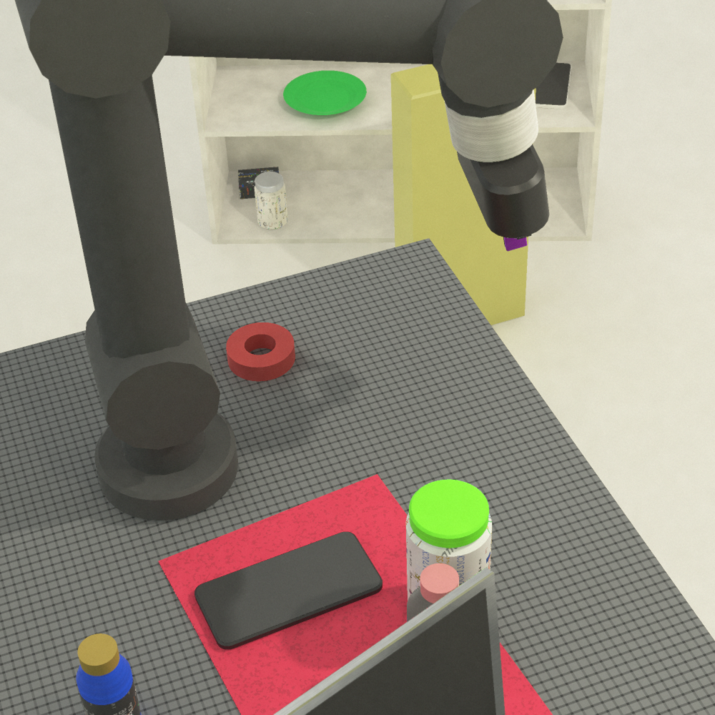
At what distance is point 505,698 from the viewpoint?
3.972 ft

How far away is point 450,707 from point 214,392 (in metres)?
0.377

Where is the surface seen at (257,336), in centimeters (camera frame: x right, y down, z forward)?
(-10.3, -2.2, 153.3)

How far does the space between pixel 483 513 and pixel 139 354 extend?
0.320 metres

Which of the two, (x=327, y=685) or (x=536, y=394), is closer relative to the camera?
(x=327, y=685)

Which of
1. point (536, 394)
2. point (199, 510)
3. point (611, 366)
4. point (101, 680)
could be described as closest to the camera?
point (101, 680)

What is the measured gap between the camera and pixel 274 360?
150.0cm

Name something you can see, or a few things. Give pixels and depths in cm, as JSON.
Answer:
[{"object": "phone", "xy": [287, 590], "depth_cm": 129.2}, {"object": "bottle", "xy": [105, 678], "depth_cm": 113.9}]

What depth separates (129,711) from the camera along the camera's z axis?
117.0 cm

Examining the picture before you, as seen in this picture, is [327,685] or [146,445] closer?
[327,685]

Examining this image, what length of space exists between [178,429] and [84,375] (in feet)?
0.811

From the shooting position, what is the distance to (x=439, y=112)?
249.2 centimetres

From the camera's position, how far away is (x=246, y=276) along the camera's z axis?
2.998 meters

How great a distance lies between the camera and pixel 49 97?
3.526 m

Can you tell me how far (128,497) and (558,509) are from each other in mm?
390

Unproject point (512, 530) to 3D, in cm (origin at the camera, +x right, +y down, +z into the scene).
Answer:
(13.9, 15.6, 134.7)

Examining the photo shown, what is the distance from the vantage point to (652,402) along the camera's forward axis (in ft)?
8.813

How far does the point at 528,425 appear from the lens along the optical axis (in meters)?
1.446
